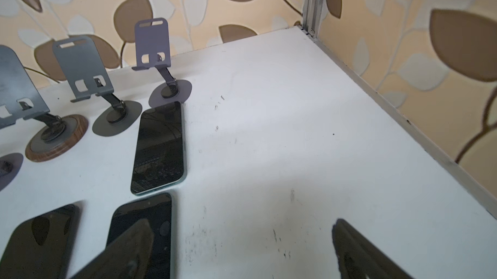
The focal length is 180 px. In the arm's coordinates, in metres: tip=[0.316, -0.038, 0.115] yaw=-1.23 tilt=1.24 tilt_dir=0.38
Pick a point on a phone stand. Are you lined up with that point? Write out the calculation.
Phone stand: pixel (76, 53)
Going straight down, the gripper lands at: (252, 266)
Offset right in the picture ~ -0.242 m
Offset up in the picture ~ 0.231 m
Picture right, in the arm's axes = (cos(yaw), sin(yaw)) = (cos(-1.23), sin(-1.23)) = (0.334, -0.942)
Picture up, in the arm's axes = (-sin(yaw), cos(yaw)) = (0.942, 0.334)
Move = offset right * picture right + offset up * picture up = -0.242 * (0.334, -0.942) + 0.231 * (0.942, 0.334) = (0.137, 0.305) m
New position = tip + move = (0.316, -0.038) + (0.137, 0.305) = (0.453, 0.267) m
Length of the move = sqrt(0.137**2 + 0.305**2) = 0.334 m
Lined up (within 0.02 m)? 0.334 >= 0.02, so no
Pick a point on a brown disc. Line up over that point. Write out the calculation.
Brown disc: pixel (56, 149)
Going straight down, the gripper lands at: (252, 266)
Offset right in the picture ~ -0.306 m
Offset up in the picture ~ 0.149 m
Picture right, in the arm's axes = (cos(yaw), sin(yaw)) = (cos(-1.23), sin(-1.23)) = (0.334, -0.942)
Picture up, in the arm's axes = (-sin(yaw), cos(yaw)) = (0.942, 0.334)
Move = offset right * picture right + offset up * picture up = -0.306 * (0.334, -0.942) + 0.149 * (0.942, 0.334) = (0.038, 0.338) m
New position = tip + move = (0.316, -0.038) + (0.038, 0.338) = (0.354, 0.300) m
Length of the move = sqrt(0.038**2 + 0.338**2) = 0.340 m
Lined up before the move (within 0.02 m)? 0.340 >= 0.02, so no
